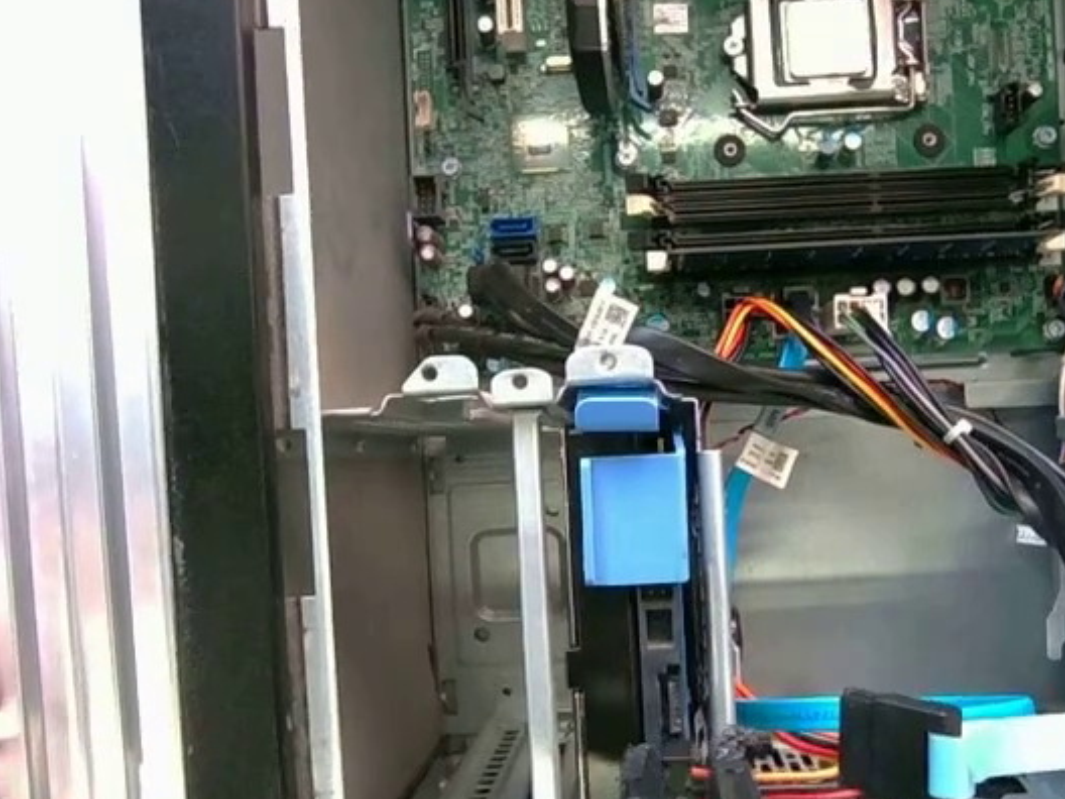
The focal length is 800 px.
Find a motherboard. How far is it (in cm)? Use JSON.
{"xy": [690, 140], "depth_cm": 30.0}
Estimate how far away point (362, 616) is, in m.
0.231
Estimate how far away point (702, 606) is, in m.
0.173
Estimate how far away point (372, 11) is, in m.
0.267
